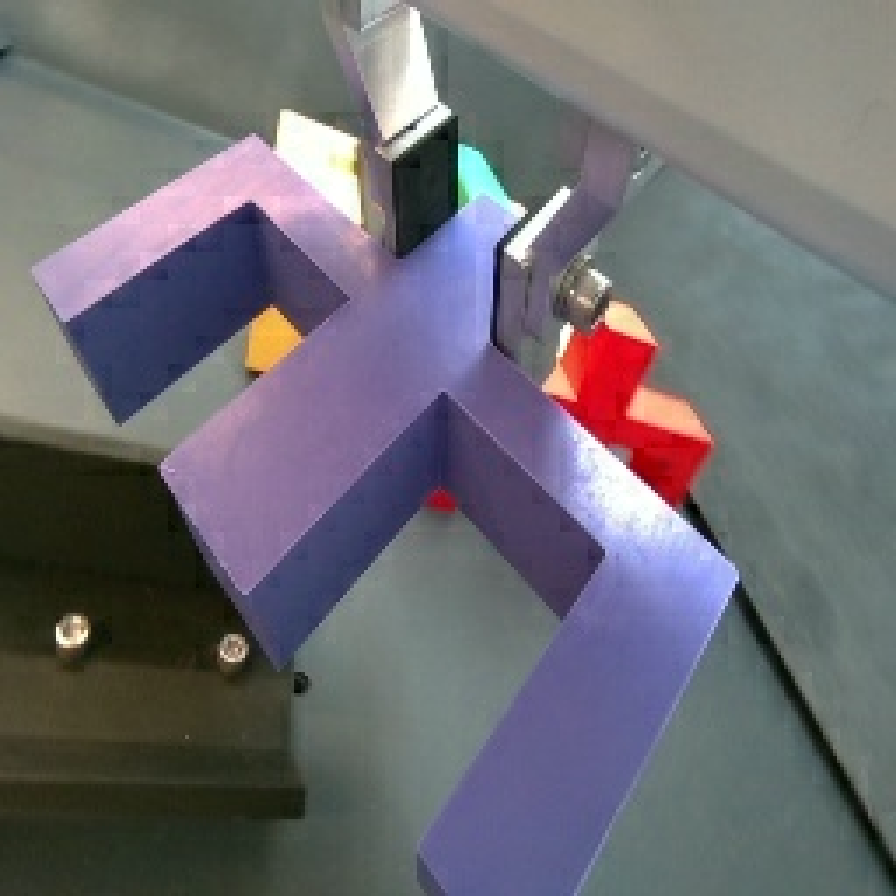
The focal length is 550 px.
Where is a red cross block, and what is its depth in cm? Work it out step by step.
Position in the image: (600, 379)
Opposite edges: (573, 336), (705, 456)
Size in pixels = sqrt((705 - 573)**2 + (456 - 336)**2) = 178 px
Real size ~ 9.8 cm
Distance from the camera = focal length * real size / size in pixels = 550 * 9.8 / 178 = 30.3 cm
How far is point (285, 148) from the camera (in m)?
0.397
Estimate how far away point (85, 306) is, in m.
0.135
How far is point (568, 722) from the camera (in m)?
0.092
